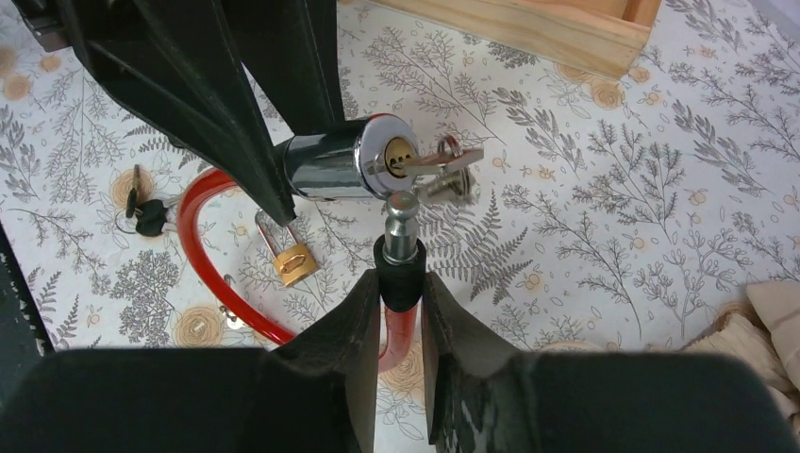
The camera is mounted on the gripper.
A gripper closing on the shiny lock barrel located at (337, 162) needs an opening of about 2.1 cm.
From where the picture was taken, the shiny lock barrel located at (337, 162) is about 11.6 cm away.
